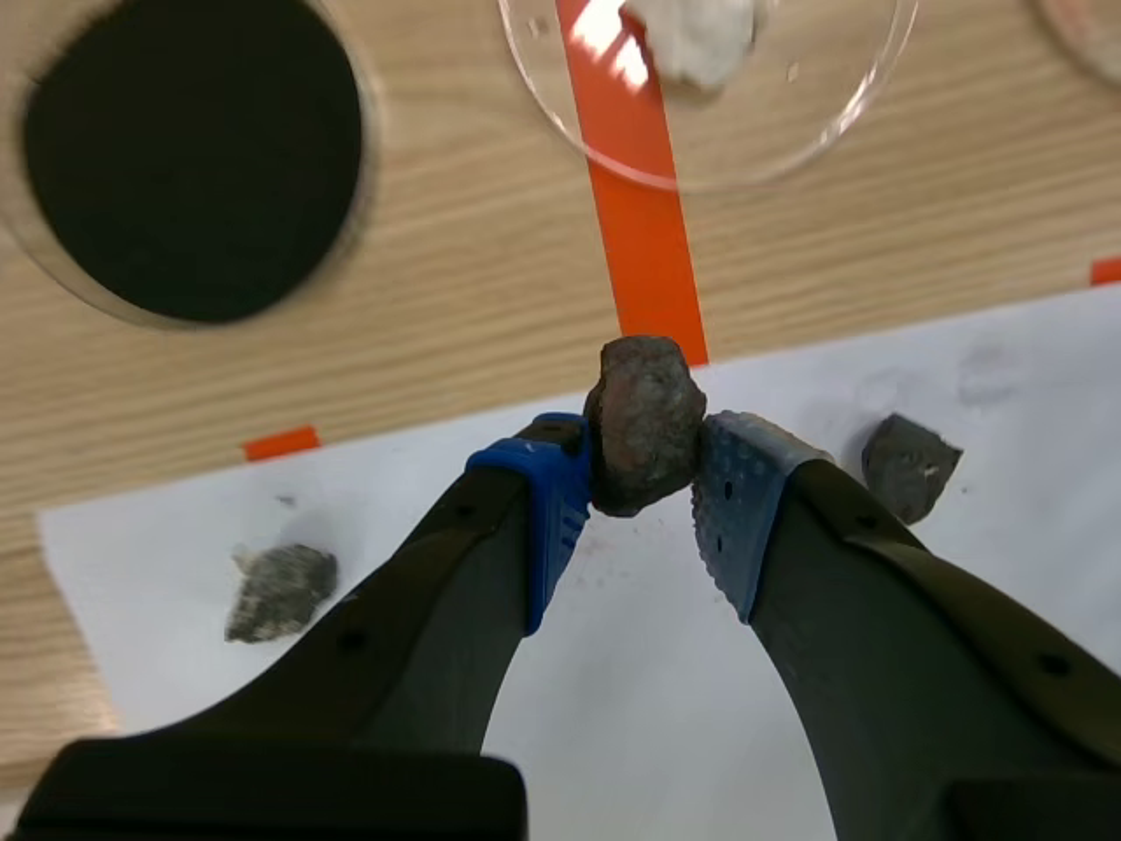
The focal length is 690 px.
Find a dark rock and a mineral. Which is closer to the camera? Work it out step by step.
Dark rock: pixel (909, 465), depth ≈ 16.2 cm
Mineral: pixel (645, 417), depth ≈ 13.6 cm
Comparison: 13.6 < 16.2
Closer to the camera: mineral
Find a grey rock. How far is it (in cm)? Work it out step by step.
Pixel: (281, 591)
Edge pixels: (278, 639), (286, 543)
Apparent span = √((286 - 278)² + (639 - 543)²) = 96 px
True span ≈ 2.5 cm
Distance from the camera = focal length · true span / apparent span = 690 · 2.5 / 96 = 18.0 cm
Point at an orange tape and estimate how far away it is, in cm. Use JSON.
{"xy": [638, 244], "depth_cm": 16.8}
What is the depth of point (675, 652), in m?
0.191
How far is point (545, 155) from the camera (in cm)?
16.4
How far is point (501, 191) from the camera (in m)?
0.166
